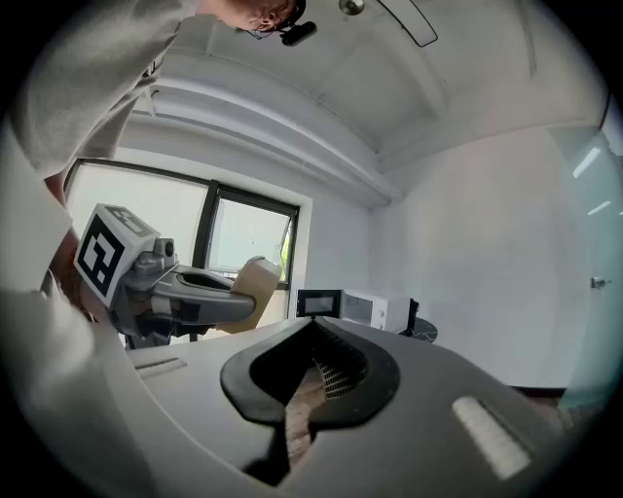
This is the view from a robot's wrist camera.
farther item, the surface at (243,185) vs the surface at (349,196): surface at (349,196)
farther item, the surface at (389,164) vs the surface at (239,159): surface at (389,164)
farther item, the surface at (230,178) vs the surface at (268,195): surface at (268,195)
dist the surface at (349,196) to the surface at (260,160) (m): 1.1
viewer distance to the surface at (260,160) (m): 1.2
